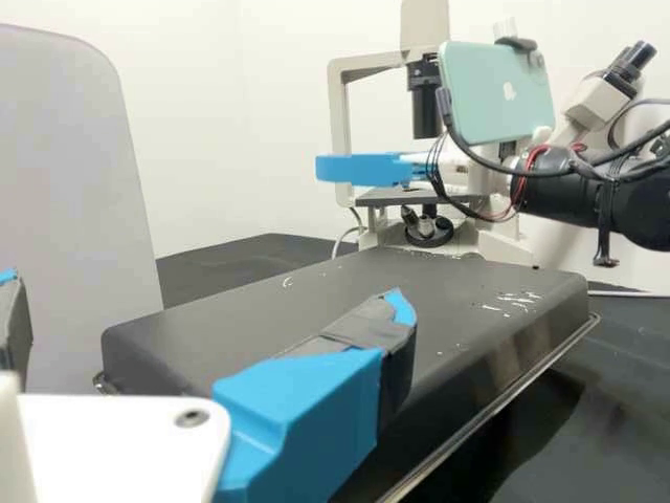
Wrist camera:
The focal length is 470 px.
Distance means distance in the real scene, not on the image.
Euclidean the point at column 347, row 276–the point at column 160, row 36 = 96 cm
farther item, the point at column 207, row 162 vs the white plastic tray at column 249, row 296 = white plastic tray not found
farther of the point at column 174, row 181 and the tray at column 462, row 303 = the point at column 174, row 181
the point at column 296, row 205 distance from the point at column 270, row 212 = 11 cm
